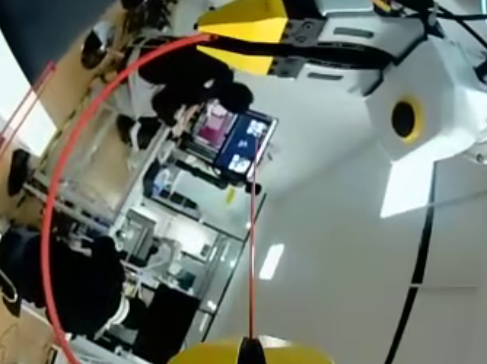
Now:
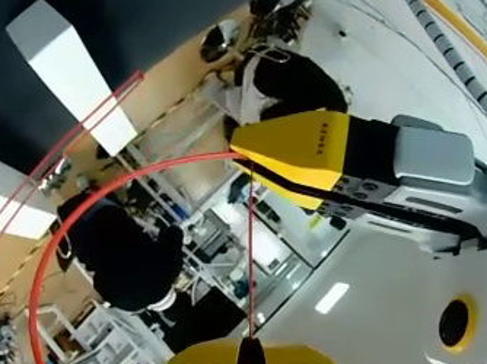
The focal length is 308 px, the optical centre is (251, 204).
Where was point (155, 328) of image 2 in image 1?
[119, 351]
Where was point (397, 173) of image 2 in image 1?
[322, 13]
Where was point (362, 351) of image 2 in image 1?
[320, 298]
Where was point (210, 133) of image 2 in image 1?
[108, 139]
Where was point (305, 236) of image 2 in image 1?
[225, 214]
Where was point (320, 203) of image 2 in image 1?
[270, 63]
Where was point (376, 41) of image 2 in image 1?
hidden
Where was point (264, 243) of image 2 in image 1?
[189, 233]
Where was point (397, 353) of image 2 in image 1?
[354, 287]
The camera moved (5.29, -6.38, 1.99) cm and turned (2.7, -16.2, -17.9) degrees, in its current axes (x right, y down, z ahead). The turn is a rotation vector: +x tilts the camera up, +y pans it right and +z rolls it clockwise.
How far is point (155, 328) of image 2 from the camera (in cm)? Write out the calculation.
Same point in image 1: (119, 351)
Lens distortion: too large to triangulate
Depth ≈ 558.5 cm
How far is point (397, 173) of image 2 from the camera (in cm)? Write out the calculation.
Same point in image 1: (322, 13)
Lens distortion: too large to triangulate
Depth ≈ 10.1 cm
